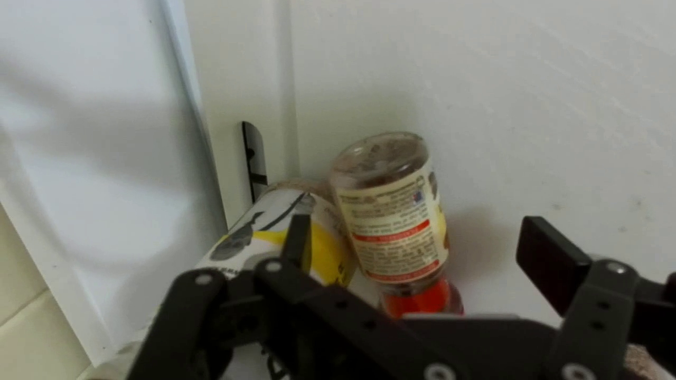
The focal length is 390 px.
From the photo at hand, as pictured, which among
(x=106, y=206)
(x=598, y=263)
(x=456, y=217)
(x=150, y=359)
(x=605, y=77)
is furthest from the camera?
(x=106, y=206)

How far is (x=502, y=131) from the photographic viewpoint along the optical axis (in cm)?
16.2

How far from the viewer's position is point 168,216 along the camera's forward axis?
25.4 cm

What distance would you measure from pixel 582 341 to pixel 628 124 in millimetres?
106

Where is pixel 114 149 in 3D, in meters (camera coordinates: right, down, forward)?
(-0.126, -0.023, 0.216)

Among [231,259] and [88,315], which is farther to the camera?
[88,315]

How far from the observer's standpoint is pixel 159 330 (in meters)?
0.09

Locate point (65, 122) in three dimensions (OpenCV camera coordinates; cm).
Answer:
(-13.7, -3.4, 19.2)

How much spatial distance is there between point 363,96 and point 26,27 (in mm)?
147

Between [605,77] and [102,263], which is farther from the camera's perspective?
[102,263]

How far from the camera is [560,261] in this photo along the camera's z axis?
0.426 feet

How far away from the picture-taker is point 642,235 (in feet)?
0.54

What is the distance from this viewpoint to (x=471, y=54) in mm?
152

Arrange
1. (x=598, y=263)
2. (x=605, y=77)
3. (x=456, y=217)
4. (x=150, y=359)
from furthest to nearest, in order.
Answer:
(x=456, y=217) → (x=605, y=77) → (x=598, y=263) → (x=150, y=359)

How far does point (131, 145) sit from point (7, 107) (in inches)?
2.32

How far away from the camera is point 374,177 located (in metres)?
0.14

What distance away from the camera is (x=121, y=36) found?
202 mm

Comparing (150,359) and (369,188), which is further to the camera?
(369,188)

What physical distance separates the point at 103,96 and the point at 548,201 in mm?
225

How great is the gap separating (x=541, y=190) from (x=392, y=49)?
8.9 cm

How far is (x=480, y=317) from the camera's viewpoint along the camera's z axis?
0.323ft

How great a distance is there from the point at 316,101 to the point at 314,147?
0.03 meters

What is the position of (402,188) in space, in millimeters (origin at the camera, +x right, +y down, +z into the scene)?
(22, -1, 138)
